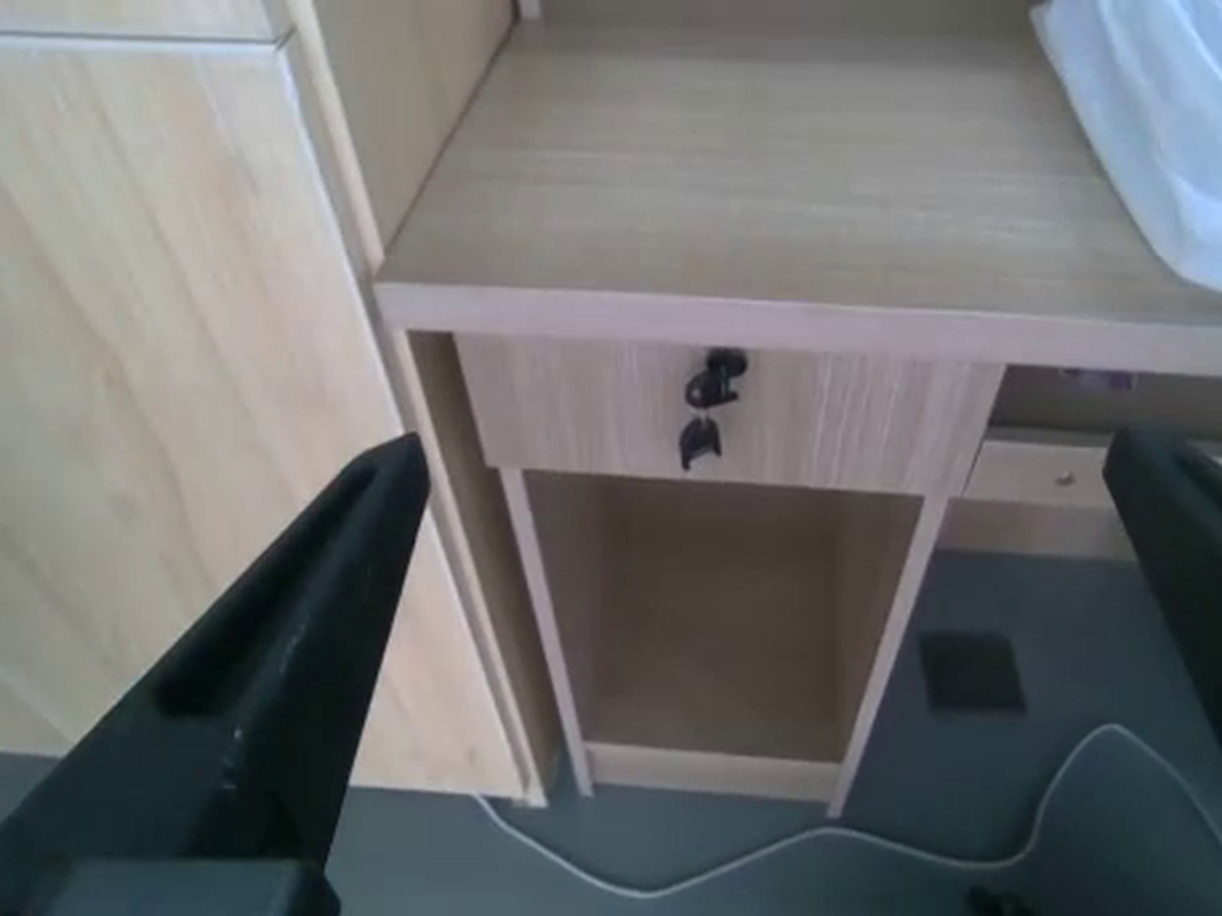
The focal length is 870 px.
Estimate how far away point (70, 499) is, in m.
0.522
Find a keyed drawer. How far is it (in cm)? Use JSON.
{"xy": [831, 422], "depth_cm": 45.7}
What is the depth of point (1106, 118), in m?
0.434
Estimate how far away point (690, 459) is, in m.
0.451
